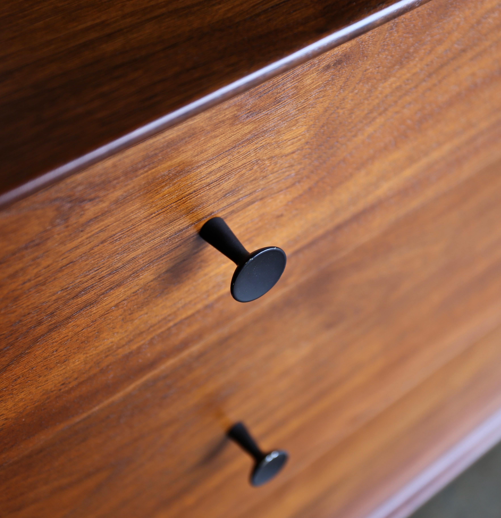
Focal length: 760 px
Check whether the width of the knob stem near (224, 240) is under 20 millimetres. Return JSON. -> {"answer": true}
How big is the round knob disc near (258, 274) along its longest side (mm)? Return JSON. -> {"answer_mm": 28}
